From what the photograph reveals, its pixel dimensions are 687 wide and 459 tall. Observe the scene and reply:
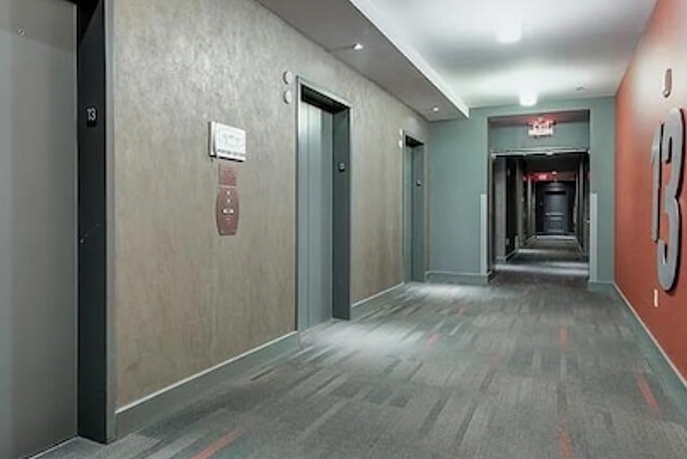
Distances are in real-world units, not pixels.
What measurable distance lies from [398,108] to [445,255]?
3.05 m

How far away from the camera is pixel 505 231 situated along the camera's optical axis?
44.9 feet

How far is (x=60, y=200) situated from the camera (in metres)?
2.67

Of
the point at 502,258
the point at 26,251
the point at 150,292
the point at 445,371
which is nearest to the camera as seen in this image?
the point at 26,251

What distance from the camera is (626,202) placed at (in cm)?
678

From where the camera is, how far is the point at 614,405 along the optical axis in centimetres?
346

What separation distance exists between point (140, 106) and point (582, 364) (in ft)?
13.1

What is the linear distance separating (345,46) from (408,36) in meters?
0.82

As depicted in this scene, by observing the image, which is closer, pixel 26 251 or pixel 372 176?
pixel 26 251

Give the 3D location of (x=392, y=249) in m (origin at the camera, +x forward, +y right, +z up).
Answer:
(7.50, 0.72, -0.29)

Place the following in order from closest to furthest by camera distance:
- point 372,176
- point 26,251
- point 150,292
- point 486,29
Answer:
point 26,251 → point 150,292 → point 486,29 → point 372,176

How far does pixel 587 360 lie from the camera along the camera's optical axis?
176 inches

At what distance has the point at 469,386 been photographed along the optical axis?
12.4 feet

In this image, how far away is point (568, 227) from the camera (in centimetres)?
2745

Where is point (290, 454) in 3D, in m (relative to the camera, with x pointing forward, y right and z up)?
(2.67, -0.28, -1.17)

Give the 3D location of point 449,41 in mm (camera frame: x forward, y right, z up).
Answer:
(5728, 1198, 2150)

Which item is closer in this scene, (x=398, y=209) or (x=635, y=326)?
(x=635, y=326)

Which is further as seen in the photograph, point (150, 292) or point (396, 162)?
point (396, 162)

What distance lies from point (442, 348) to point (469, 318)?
1533 millimetres

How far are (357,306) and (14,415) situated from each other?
4.11 meters

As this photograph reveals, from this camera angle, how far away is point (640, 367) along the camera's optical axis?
431 cm

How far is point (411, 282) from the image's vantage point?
29.2 feet

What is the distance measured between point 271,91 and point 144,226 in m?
1.90
